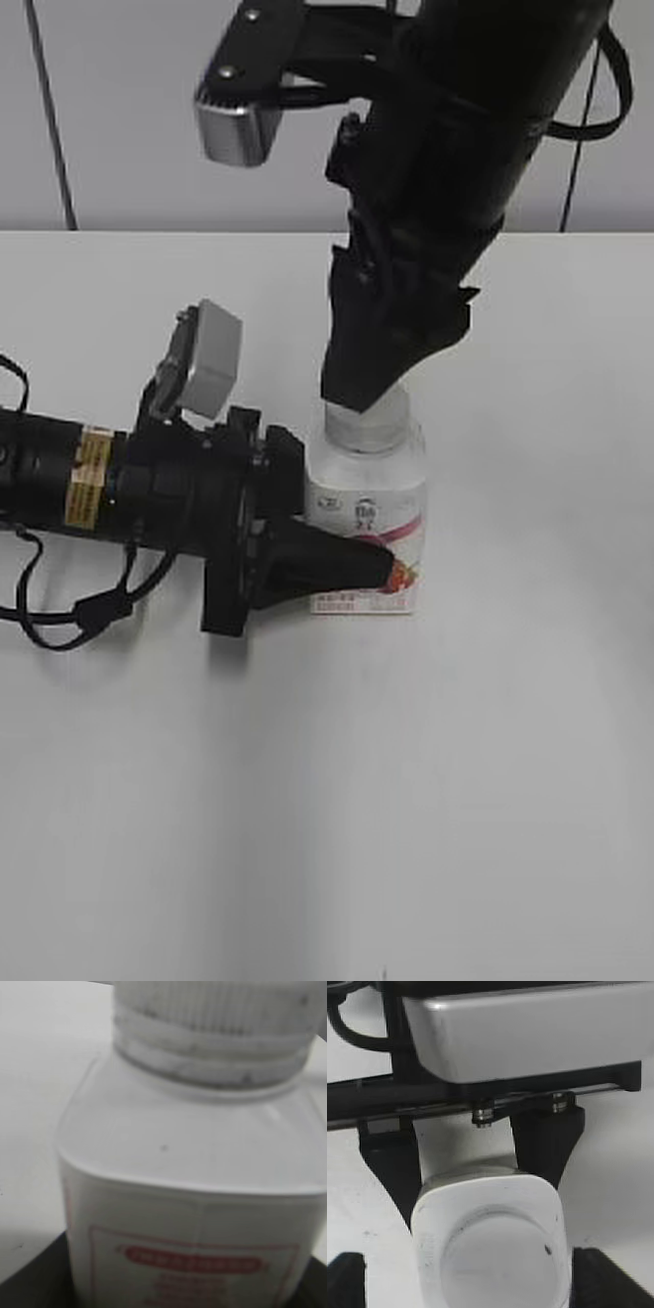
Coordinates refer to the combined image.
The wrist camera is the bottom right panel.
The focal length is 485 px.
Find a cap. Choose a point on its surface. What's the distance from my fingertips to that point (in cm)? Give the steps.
Where the fingertips would meet: at (470, 1286), depth ≈ 12.1 cm
Cap: at (495, 1270), depth ≈ 14.7 cm
Forward = object depth − fingertip depth = 14.7 − 12.1 = 2.6 cm
Right of the fingertips ≈ 0.7 cm
Down from the fingertips ≈ 0.1 cm
Distance = √(forward² + right² + down²) = √(2.6² + 0.7² + 0.1²) = 2.7 cm
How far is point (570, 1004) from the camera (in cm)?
11.8
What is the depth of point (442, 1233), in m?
0.17
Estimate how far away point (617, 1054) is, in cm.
12.9
